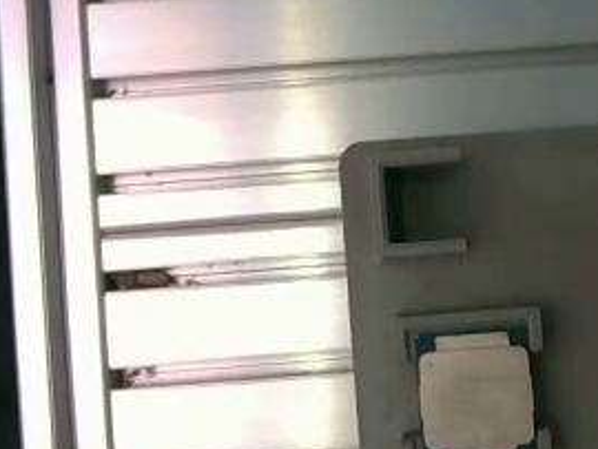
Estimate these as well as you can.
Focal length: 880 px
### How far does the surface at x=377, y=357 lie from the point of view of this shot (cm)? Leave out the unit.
35.0

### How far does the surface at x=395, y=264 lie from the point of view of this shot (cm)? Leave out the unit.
35.0

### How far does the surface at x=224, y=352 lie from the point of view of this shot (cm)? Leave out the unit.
36.7

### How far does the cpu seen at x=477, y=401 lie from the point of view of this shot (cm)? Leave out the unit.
33.0

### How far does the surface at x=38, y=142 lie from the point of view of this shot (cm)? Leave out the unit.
38.0

